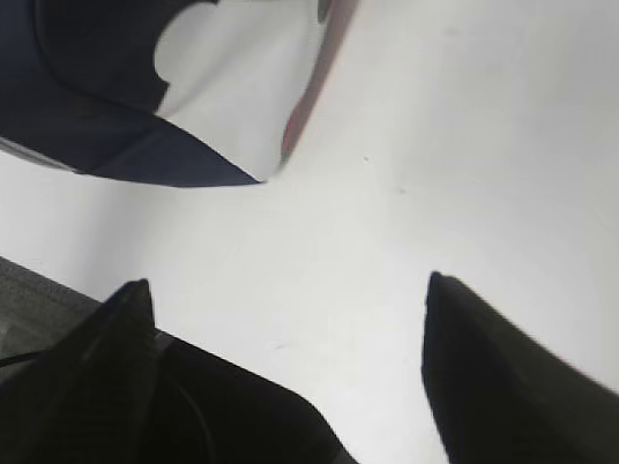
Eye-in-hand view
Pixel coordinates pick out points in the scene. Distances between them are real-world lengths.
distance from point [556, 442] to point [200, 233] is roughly 32.7 cm
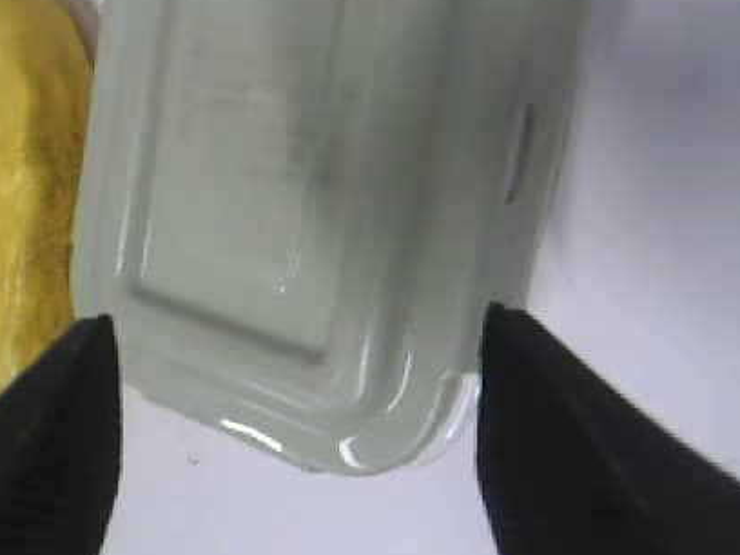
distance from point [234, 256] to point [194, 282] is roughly 1.2 cm
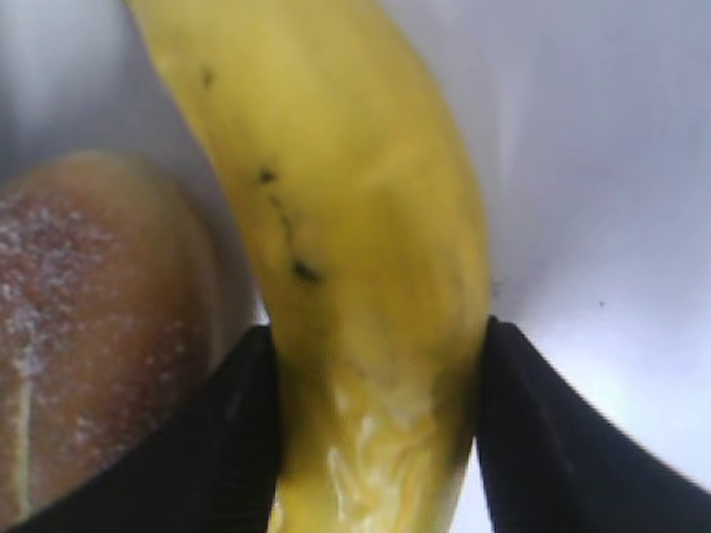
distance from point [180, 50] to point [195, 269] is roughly 4.5 cm
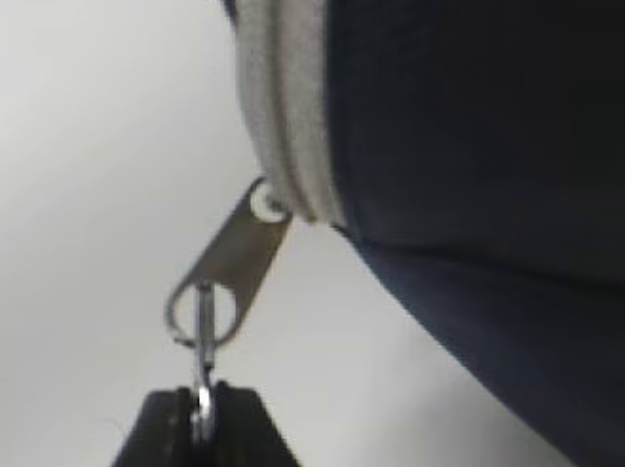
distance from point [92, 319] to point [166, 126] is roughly 5.8 cm
